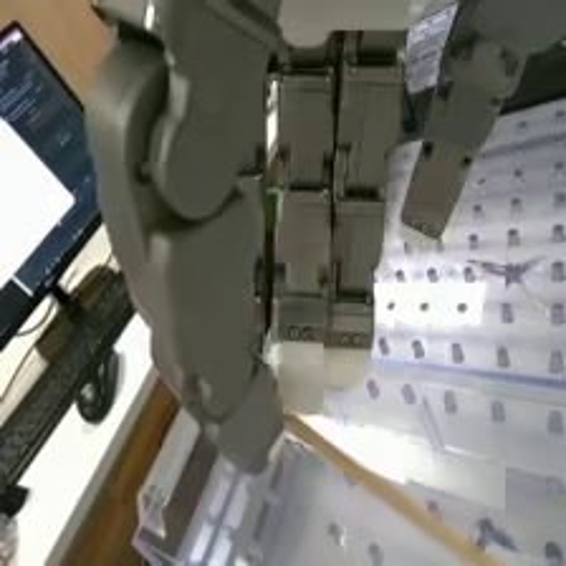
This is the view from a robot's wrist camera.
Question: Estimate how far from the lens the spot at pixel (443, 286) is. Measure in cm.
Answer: 25.1 centimetres, roughly.

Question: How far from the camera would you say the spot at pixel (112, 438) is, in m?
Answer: 0.474 metres.

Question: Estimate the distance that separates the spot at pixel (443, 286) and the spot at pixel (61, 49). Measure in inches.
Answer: Roughly 103.0 inches in a straight line.

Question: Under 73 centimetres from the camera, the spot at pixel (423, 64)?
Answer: Yes.

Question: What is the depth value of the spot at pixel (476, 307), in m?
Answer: I'd estimate 0.228 metres.

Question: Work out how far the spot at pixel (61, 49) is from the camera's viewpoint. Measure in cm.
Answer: 210.7 centimetres.

